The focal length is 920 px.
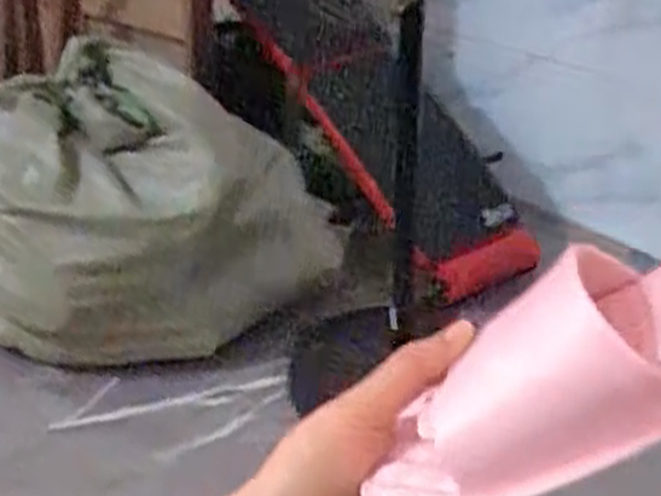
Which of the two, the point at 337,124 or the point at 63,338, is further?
the point at 337,124

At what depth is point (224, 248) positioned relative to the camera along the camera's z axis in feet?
5.506

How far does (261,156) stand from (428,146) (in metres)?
0.465

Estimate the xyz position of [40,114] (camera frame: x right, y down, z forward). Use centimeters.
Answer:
(-57.9, -26.7, 182.1)

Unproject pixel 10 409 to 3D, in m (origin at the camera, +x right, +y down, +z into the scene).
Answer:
(-0.646, 0.326, 1.838)

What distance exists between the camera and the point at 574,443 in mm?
320

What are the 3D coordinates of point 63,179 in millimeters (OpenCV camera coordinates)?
(-518, -133, 1771)

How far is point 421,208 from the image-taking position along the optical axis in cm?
211.6

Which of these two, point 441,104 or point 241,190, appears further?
point 441,104

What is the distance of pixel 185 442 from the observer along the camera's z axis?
166.1 centimetres

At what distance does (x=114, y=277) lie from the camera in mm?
1663

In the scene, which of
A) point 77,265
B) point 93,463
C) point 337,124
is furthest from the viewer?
point 337,124

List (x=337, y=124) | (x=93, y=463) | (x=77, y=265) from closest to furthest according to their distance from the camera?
(x=77, y=265) < (x=93, y=463) < (x=337, y=124)

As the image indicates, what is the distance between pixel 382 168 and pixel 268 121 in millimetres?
411

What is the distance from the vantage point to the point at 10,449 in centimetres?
186.2

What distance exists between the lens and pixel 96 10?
2202 mm

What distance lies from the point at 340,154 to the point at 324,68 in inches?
7.61

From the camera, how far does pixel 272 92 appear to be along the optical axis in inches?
89.23

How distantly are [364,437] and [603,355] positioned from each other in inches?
4.22

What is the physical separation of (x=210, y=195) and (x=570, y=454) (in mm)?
1354

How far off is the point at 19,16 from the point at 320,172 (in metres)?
0.937

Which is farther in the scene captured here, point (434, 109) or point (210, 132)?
point (434, 109)

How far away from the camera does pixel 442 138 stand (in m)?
1.925
